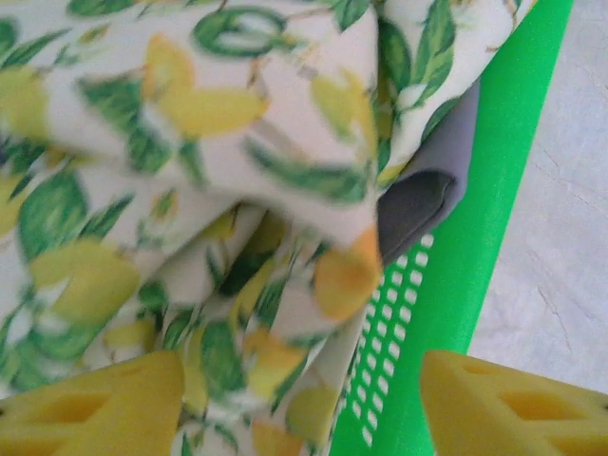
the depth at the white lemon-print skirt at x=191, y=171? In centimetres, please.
7.3 centimetres

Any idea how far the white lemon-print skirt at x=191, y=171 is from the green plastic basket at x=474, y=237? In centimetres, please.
9.6 centimetres

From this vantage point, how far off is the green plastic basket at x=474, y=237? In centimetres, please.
12.4 centimetres

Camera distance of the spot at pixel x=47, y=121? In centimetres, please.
7.9 centimetres

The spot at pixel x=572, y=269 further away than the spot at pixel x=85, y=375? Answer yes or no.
yes

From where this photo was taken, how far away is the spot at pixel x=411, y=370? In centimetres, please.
13.3 centimetres

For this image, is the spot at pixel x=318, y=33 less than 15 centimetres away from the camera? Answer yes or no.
yes

